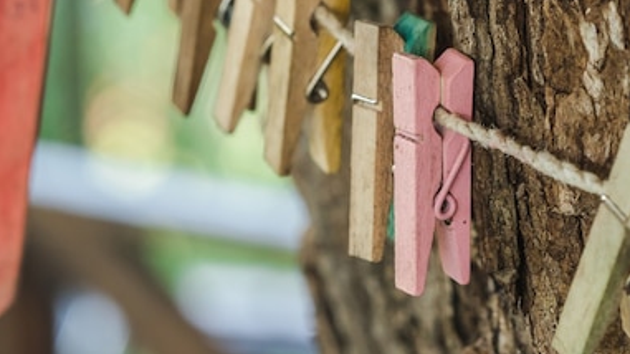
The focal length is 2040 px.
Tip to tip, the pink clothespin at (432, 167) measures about 0.033 meters.
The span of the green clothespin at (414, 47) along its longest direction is 0.032 meters.
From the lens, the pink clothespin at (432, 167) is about 0.289 meters away.
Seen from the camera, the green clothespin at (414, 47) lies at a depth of 0.293 meters.
